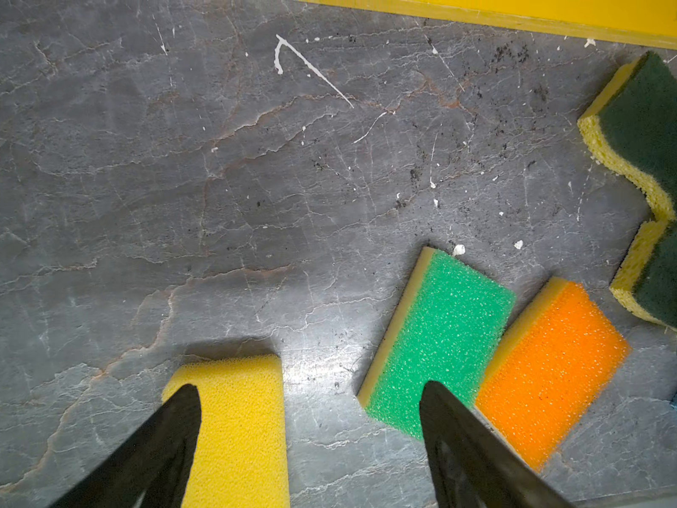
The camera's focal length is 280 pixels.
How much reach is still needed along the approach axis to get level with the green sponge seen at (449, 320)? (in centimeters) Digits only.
8.8

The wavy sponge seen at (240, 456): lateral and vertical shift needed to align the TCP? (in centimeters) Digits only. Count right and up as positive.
[-4.1, -9.4]

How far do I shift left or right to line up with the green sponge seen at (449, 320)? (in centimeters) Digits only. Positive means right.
9.6

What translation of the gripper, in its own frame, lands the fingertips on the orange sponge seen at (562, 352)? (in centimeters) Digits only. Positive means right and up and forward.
[18.4, -7.2, 8.7]

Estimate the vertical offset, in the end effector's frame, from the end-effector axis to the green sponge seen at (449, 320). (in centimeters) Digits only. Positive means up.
-4.4

